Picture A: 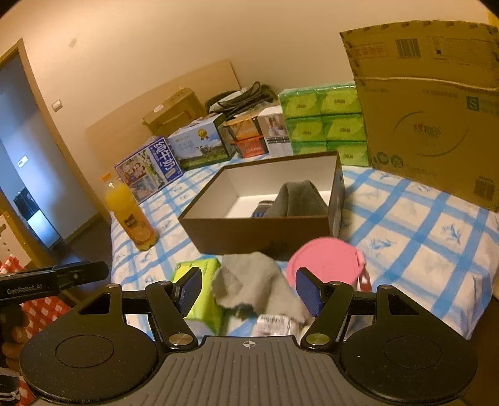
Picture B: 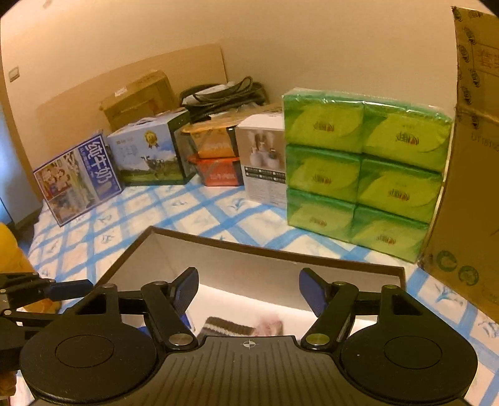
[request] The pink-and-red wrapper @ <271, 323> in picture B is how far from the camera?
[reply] roughly 12 inches
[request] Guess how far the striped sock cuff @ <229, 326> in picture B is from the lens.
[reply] roughly 11 inches
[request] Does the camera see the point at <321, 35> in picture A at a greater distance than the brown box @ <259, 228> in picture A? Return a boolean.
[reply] true
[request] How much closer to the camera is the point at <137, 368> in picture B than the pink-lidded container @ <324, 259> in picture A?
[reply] 9 inches
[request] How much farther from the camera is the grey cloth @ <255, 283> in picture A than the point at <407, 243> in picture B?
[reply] 3 inches
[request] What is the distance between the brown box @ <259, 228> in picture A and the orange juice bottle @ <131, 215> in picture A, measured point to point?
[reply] roughly 17 inches
